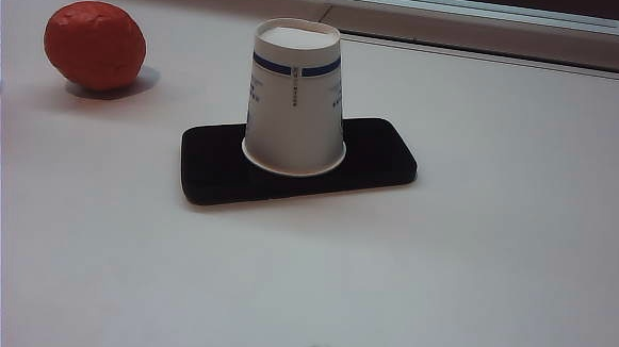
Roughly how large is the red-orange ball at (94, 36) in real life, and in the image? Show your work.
Real span ≈ 7.9 cm
Opposite edges: (94, 1), (94, 97)
Span in the image = 97 - 1 = 96 px
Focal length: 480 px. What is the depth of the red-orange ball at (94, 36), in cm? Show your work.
Depth = focal length · real span / span in the image = 480 · 7.9 / 96 = 39.5 cm
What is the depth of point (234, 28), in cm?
56.5
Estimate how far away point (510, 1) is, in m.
0.631
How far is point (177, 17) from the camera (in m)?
0.578
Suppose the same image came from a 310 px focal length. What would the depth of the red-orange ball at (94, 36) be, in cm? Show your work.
Depth = focal length · real span / span in the image = 310 · 7.9 / 96 = 25.5 cm
